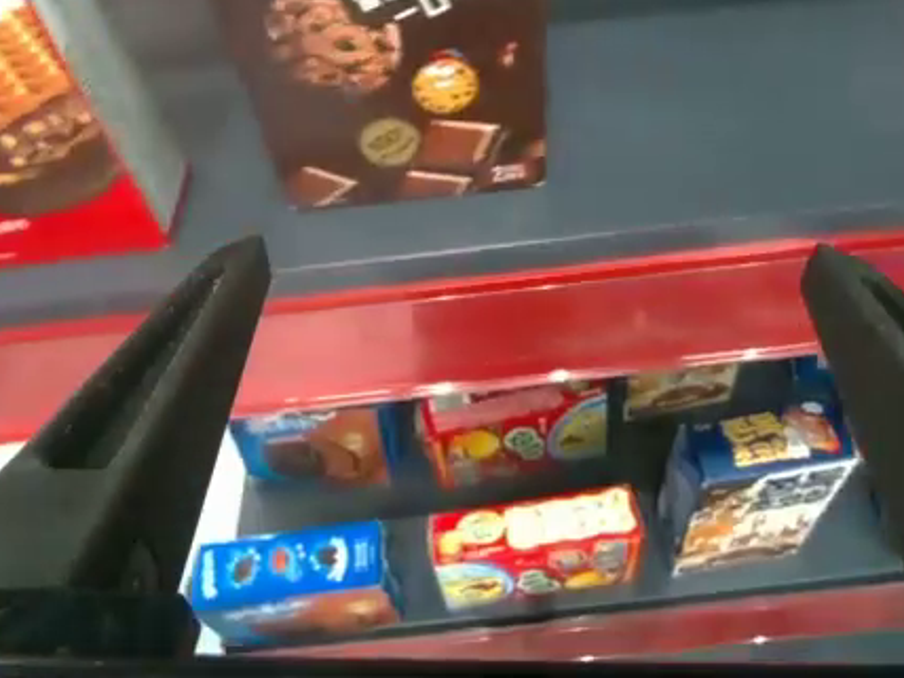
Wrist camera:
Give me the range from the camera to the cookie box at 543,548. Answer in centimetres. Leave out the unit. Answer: 41.0
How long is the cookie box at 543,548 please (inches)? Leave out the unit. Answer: 4.9
